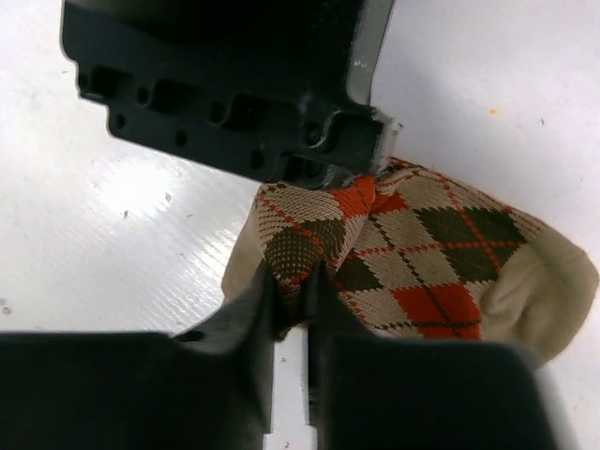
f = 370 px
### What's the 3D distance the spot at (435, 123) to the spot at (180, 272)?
14.3 cm

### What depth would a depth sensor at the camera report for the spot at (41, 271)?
19.0 cm

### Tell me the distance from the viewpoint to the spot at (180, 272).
18.4 cm

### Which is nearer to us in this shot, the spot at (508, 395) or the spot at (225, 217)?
the spot at (508, 395)

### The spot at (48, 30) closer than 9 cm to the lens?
no

